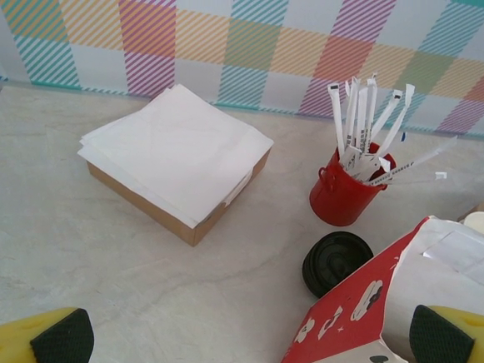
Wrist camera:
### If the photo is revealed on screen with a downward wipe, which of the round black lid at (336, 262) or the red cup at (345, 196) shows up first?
The red cup.

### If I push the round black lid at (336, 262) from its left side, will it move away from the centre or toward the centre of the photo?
Away from the centre.

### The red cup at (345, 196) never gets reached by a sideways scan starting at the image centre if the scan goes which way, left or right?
Left.

